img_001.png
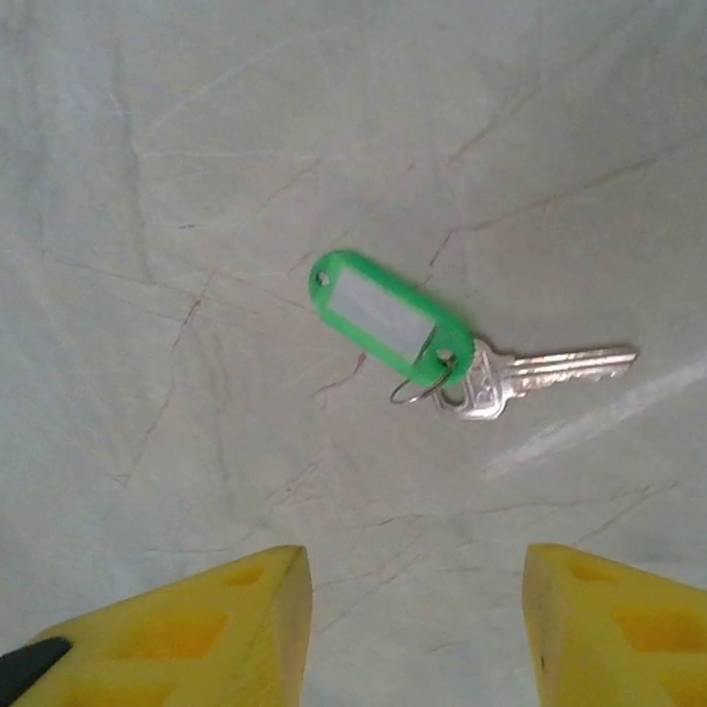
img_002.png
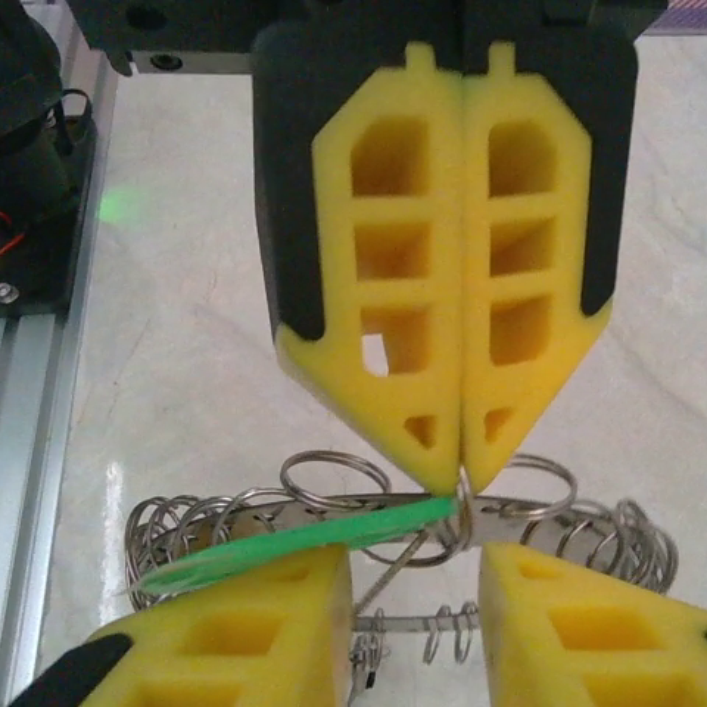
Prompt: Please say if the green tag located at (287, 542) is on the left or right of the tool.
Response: Left

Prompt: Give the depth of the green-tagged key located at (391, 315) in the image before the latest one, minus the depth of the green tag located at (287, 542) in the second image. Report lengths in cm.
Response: 6.9 cm

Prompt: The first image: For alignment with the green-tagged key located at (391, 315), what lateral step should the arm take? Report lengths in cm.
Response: Left 0.6 cm

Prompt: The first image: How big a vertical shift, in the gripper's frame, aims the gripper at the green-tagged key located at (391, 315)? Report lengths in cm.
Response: Up 1.5 cm

